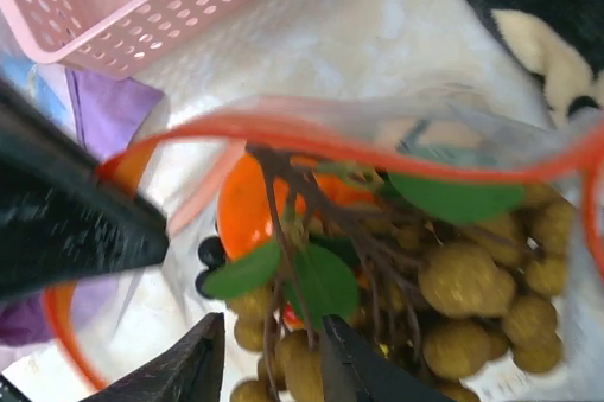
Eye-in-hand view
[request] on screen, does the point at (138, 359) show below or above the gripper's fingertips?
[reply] In the photo, the point at (138, 359) is below the gripper's fingertips.
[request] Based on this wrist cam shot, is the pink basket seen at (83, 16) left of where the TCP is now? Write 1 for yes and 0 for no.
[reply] 1
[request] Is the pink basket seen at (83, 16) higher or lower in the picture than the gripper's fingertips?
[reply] In the picture, the pink basket seen at (83, 16) appears higher than the gripper's fingertips.
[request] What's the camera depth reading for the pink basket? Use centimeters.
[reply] I'd estimate 34.2 cm.
